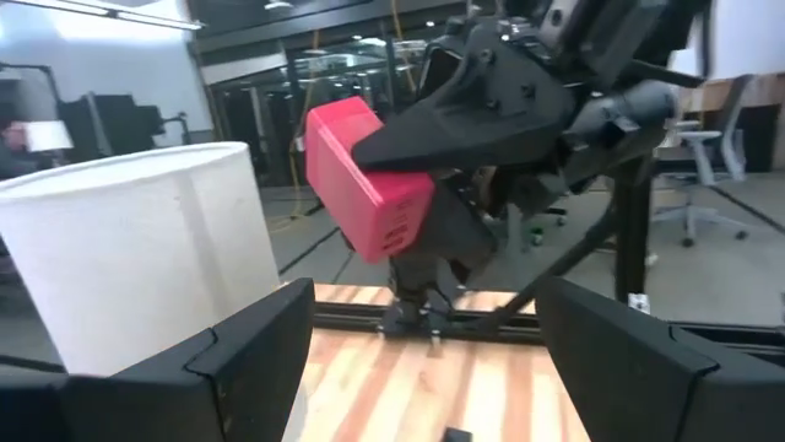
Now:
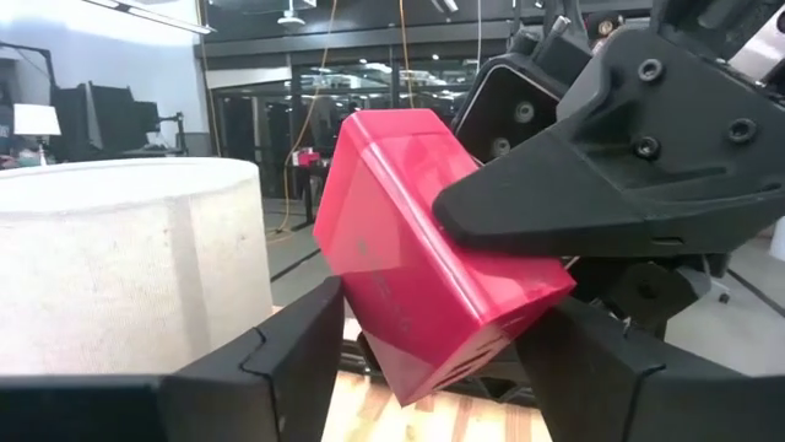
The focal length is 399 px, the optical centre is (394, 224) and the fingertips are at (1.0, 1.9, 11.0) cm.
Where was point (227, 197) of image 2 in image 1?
[223, 170]
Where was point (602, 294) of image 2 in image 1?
[506, 197]
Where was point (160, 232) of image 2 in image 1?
[171, 200]
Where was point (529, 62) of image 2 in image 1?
[457, 40]
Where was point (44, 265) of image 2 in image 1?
[79, 236]
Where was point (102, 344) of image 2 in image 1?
[137, 304]
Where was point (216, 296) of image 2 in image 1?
[224, 249]
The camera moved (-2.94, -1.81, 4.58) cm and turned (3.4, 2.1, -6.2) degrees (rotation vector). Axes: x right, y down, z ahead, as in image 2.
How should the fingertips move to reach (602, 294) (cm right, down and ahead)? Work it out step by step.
Same point in image 1: (506, 197)
Lens distortion: small
With the camera's turn undone = (506, 197) rotated by (-3.4, -2.1, 6.2) degrees = (491, 232)
Disparity in x = 491 - 602 = -111 px
Pixels from centre = 491 - 394 = 97 px
Depth = (focal length × move right - pixels from centre × move ahead) / disparity = (399 × (-2.94) - 97 × 4.58) / (-111) = (-1173.06 - 444.26) / (-111) = -1617.32 / (-111) = 14.6 cm
Right of the camera = (x - centre x) × depth / focal length = (602 - 394) × 14.6 / 399 = 7.6 cm
Down from the camera = (y - centre y) × depth / focal length = (294 - 224) × 14.6 / 399 = 2.6 cm
From the fingertips = (right, down, depth) - fingertips = (7.6, 2.6, 14.6) - (1.0, 1.9, 11.0) = (6.6, 0.7, 3.6) cm
If I closed now, would that point be between the fingertips? no
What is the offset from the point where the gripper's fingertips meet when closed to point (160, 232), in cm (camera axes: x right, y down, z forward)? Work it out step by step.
Same point in image 1: (171, 200)
Lens distortion: small
With the camera's turn undone = (171, 200) rotated by (-3.4, -2.1, 6.2) degrees = (155, 198)
Disparity in y = 198 - 232 = -34 px
Pixels from centre = 198 - 224 = -26 px
Depth = (focal length × move down - pixels from centre × move ahead) / disparity = (399 × (-1.81) - (-26) × 4.58) / (-34) = (-722.19 - (-119.08)) / (-34) = -603.11 / (-34) = 17.7 cm
Right of the camera = (x - centre x) × depth / focal length = (160 - 394) × 17.7 / 399 = -10.4 cm
Down from the camera = (y - centre y) × depth / focal length = (232 - 224) × 17.7 / 399 = 0.4 cm
From the fingertips = (right, down, depth) - fingertips = (-10.4, 0.4, 17.7) - (1.0, 1.9, 11.0) = (-11.4, -1.5, 6.7) cm
If I closed now, would that point be between the fingertips? no
